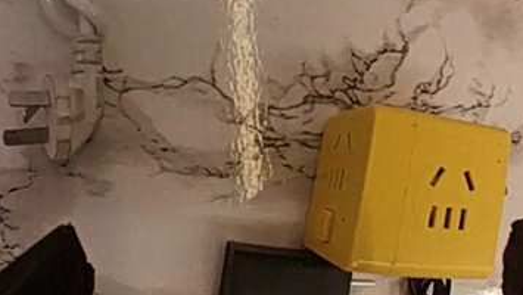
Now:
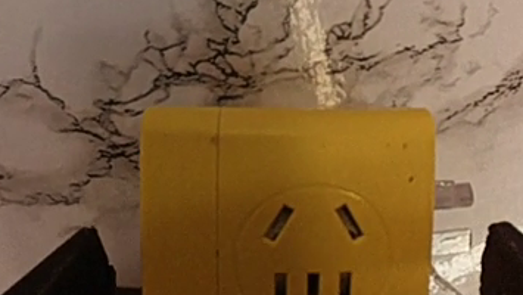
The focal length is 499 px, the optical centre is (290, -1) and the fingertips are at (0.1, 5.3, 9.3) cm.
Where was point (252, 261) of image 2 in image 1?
[422, 197]
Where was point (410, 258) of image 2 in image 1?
[494, 206]
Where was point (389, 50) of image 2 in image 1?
[449, 105]
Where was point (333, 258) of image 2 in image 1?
[459, 200]
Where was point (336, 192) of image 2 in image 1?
[465, 163]
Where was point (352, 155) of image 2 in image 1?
[474, 145]
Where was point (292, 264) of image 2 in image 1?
[440, 201]
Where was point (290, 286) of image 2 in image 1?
[437, 214]
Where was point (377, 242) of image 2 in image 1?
[480, 194]
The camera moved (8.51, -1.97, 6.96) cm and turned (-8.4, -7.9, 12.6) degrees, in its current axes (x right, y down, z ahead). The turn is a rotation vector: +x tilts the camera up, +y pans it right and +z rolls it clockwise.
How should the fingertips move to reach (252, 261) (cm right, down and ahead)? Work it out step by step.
Same point in image 1: (422, 197)
Lens distortion: too large to triangulate
Depth by eye ≈ 8.7 cm
Right of the camera ≈ -0.7 cm
Down from the camera ≈ 5.0 cm
From the fingertips = (right, down, depth) − fingertips = (-0.7, 5.0, 8.7) − (0.1, 5.3, 9.3) = (-0.8, -0.3, -0.6) cm
If I closed now, would that point be between the fingertips? yes
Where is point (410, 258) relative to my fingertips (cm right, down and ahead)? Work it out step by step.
Same point in image 1: (494, 206)
Lens distortion: too large to triangulate
Depth by eye ≈ 8.8 cm
Right of the camera ≈ 2.4 cm
Down from the camera ≈ 5.1 cm
From the fingertips = (right, down, depth) − fingertips = (2.4, 5.1, 8.8) − (0.1, 5.3, 9.3) = (2.3, -0.2, -0.5) cm
If I closed now, would that point be between the fingertips? maybe
